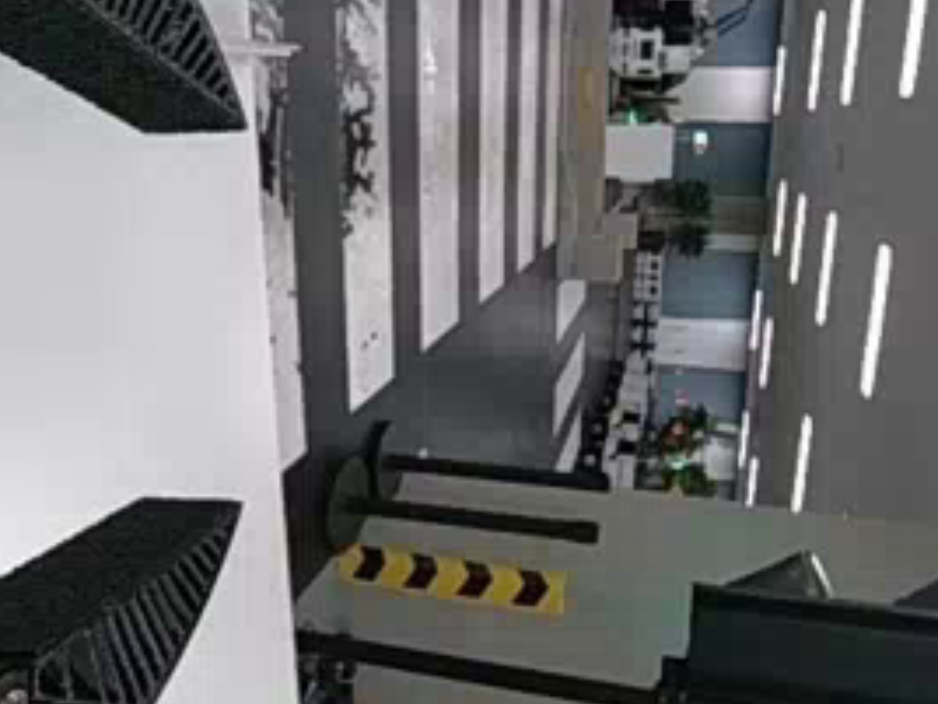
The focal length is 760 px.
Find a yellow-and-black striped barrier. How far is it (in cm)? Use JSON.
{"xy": [439, 576], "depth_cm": 254.7}
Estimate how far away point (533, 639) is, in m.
2.496
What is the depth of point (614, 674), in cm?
244.2
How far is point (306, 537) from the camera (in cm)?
239.4
